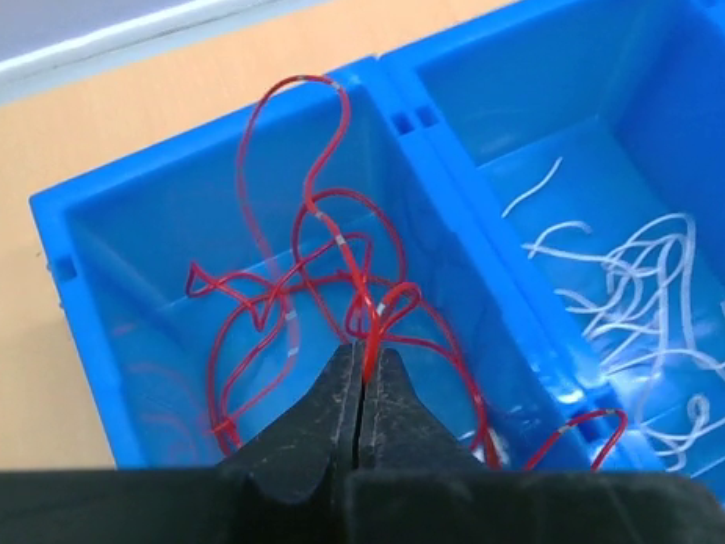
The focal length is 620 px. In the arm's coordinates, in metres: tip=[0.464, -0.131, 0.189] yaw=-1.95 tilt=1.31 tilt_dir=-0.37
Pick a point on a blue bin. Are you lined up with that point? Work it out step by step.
Blue bin: at (620, 74)
Spot straight below the gripper: (392, 461)
Offset right in the image ≈ 0.127 m
Offset up in the image ≈ 0.196 m
Image right, in the arm's axes = (cos(yaw), sin(yaw)) = (cos(-1.95), sin(-1.95)) = (-0.370, -0.929)
Image up, in the arm's axes = (-sin(yaw), cos(yaw)) = (0.929, -0.370)
Move = offset right × image right + offset up × image up = 0.127 × (-0.370, -0.929) + 0.196 × (0.929, -0.370) = (0.135, -0.191) m
Target = tip + move = (0.464, -0.131) + (0.135, -0.191) = (0.599, -0.322) m
Distance to move = √(0.135² + (-0.191)²) = 0.234 m
Lined up (within 0.02 m)? 0.234 ≥ 0.02, so no
